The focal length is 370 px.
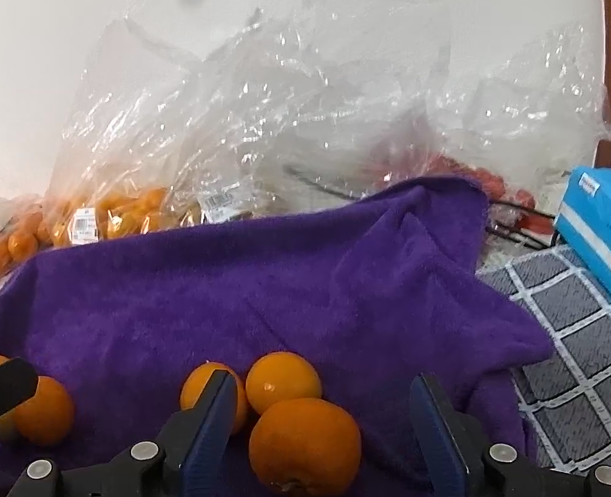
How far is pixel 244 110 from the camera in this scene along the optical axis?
0.29 m

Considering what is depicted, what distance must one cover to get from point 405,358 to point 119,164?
0.32 m

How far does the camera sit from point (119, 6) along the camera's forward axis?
0.31 meters

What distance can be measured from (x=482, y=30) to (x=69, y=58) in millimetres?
467

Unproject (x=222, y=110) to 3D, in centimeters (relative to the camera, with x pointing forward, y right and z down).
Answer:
(30.4, -7.2, -12.0)

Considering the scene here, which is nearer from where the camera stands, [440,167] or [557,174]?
[440,167]

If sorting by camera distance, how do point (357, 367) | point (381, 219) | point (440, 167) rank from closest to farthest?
point (357, 367) → point (381, 219) → point (440, 167)

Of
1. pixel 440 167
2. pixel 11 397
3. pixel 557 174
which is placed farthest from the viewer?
pixel 557 174

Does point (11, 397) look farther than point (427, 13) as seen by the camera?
No

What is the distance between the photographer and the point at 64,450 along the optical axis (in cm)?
15.1

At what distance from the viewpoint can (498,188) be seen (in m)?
0.28

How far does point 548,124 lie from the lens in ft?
0.95

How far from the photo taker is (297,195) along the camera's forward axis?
30.6 cm

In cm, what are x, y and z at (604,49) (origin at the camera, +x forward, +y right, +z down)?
(31.9, 38.1, -27.6)

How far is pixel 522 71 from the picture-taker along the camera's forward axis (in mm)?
309

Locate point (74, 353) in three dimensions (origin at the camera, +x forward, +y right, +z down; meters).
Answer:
(0.216, -0.162, 0.068)

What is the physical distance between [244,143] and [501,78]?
11.30 inches

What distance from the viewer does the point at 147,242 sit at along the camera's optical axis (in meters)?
0.27

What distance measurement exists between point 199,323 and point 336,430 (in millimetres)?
135

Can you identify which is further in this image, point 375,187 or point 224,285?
point 375,187

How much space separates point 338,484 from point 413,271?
0.12 metres

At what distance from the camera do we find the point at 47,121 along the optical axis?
0.37 m

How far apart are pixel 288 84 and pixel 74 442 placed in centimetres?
27.0
